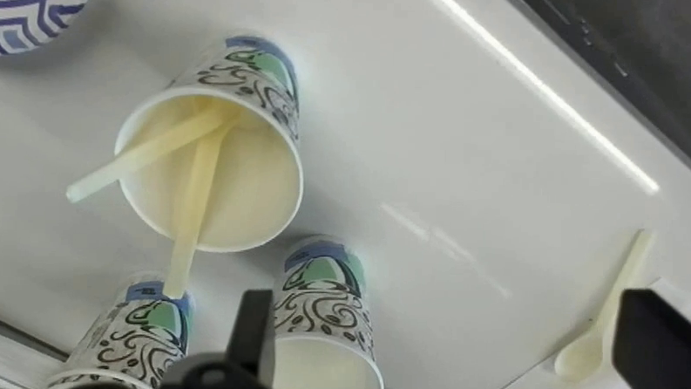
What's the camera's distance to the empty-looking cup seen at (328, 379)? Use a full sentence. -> The range from the camera to the empty-looking cup seen at (328, 379) is 37.3 centimetres.
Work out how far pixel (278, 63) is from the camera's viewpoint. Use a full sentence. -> In camera coordinates, pixel (278, 63) has a depth of 35.0 centimetres.
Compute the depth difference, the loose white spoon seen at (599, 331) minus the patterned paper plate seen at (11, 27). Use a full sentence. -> Depth-wise, the loose white spoon seen at (599, 331) exceeds the patterned paper plate seen at (11, 27) by 13.0 centimetres.
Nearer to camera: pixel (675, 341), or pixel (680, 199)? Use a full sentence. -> Pixel (675, 341) and pixel (680, 199) differ in depth, and the closer of them is pixel (675, 341).
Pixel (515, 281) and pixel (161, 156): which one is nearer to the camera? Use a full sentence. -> Of pixel (515, 281) and pixel (161, 156), the lower depth value goes to pixel (161, 156).
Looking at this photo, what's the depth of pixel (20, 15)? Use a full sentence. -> The depth at pixel (20, 15) is 34.8 centimetres.
